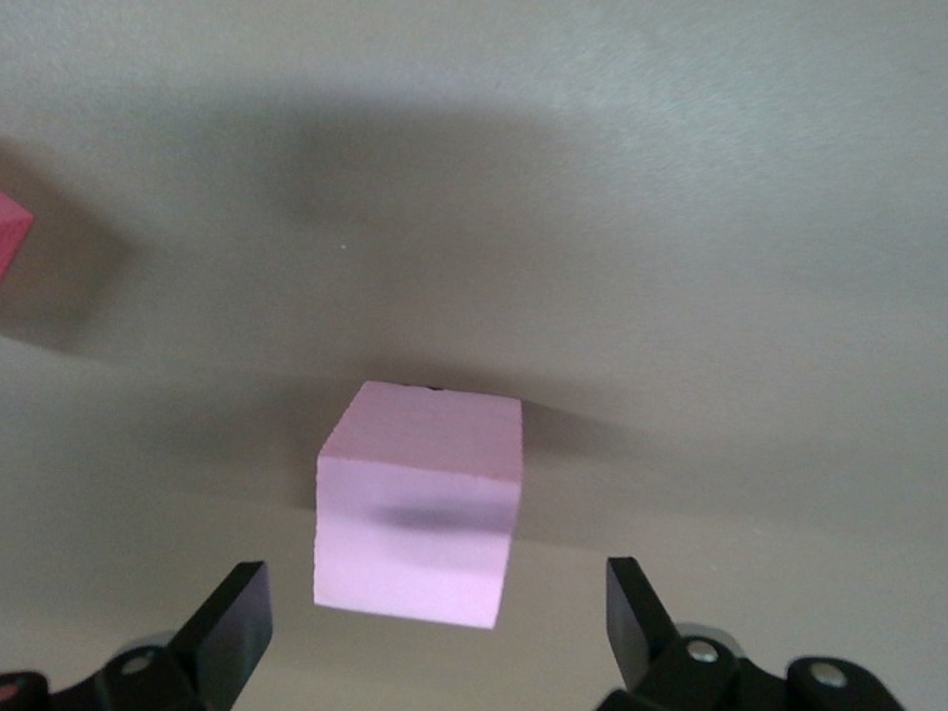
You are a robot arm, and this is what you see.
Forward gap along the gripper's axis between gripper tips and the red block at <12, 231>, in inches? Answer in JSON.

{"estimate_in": 2.5}

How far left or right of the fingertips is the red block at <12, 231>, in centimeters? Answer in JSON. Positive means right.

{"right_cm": -16.4}

